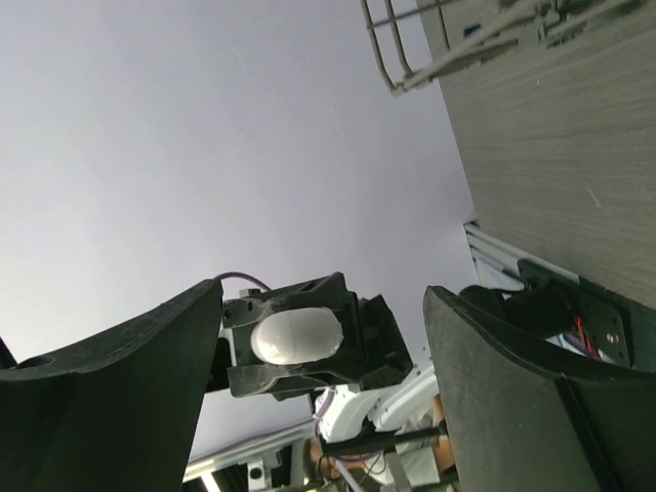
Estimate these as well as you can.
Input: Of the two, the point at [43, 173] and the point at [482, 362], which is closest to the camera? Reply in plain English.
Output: When the point at [43, 173] and the point at [482, 362] are compared by distance to the camera, the closer is the point at [482, 362].
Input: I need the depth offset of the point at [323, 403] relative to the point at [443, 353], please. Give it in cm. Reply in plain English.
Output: The front-to-back separation from the point at [443, 353] back to the point at [323, 403] is 40.5 centimeters.
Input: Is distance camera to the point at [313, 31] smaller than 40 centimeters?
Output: no
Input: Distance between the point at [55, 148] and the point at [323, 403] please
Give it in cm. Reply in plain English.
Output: Going straight from the point at [55, 148] to the point at [323, 403] covers 62.8 centimeters.
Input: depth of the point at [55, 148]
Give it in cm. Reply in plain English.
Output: The camera depth at the point at [55, 148] is 69.7 centimeters.
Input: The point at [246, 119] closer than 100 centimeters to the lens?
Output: yes
